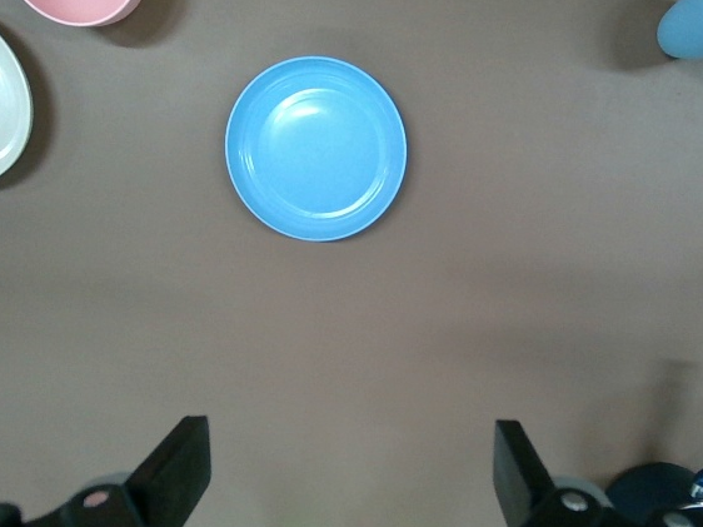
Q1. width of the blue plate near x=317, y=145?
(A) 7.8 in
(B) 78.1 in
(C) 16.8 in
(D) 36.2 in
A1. (A) 7.8 in

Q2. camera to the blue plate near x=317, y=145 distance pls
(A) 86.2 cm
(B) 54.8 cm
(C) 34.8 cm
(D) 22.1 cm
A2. (B) 54.8 cm

